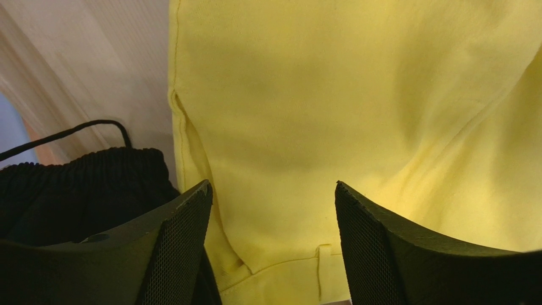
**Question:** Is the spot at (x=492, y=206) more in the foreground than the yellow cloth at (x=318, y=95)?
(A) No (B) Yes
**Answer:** (A)

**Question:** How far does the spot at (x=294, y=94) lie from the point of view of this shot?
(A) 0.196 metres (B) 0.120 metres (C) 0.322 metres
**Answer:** (A)

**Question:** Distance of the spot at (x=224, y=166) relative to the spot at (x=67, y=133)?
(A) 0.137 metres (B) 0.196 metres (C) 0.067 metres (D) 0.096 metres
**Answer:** (B)

